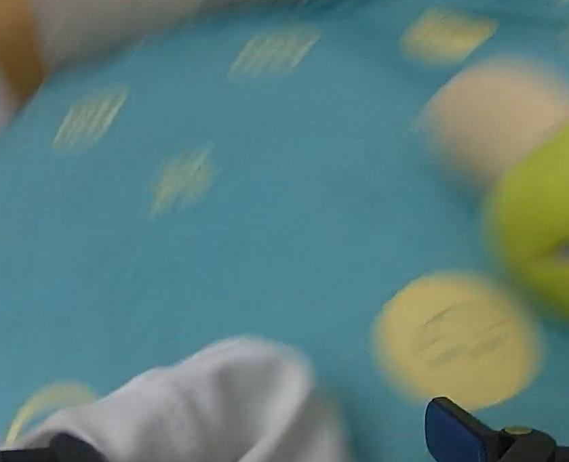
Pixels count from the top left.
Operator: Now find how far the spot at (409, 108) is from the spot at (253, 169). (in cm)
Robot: 12.6 cm
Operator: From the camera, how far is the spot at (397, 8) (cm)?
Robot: 50.2 cm
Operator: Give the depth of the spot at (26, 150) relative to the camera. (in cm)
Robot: 48.5 cm
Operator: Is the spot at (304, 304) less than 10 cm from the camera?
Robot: Nope
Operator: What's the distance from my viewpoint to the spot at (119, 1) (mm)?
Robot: 565 mm
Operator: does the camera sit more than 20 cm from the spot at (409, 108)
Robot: Yep
